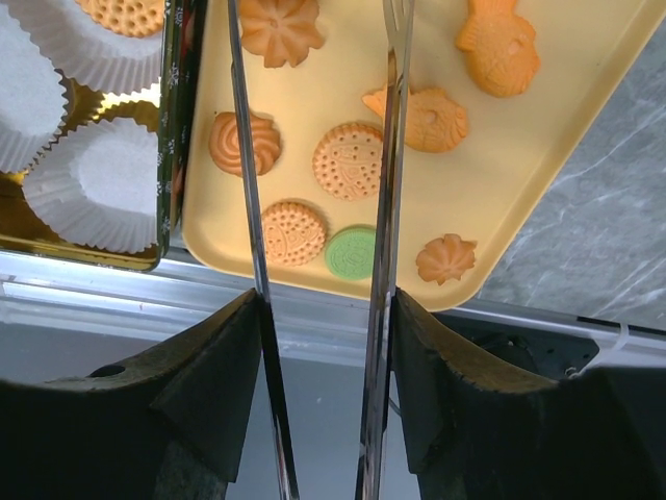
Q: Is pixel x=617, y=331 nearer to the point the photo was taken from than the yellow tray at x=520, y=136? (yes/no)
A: No
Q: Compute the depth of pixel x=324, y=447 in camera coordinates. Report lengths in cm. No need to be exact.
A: 45 cm
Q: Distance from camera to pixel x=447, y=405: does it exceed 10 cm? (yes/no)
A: No
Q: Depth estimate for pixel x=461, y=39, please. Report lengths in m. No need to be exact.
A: 0.21 m
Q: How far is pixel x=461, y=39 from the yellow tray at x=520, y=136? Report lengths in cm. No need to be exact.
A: 8 cm
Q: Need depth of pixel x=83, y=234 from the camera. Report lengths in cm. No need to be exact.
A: 24 cm
